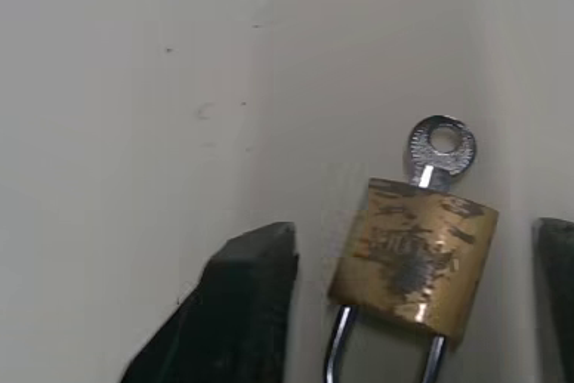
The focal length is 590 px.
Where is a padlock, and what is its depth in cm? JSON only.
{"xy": [419, 238], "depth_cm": 9.4}
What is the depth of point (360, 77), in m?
0.122
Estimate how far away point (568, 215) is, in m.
0.106
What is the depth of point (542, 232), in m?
0.104
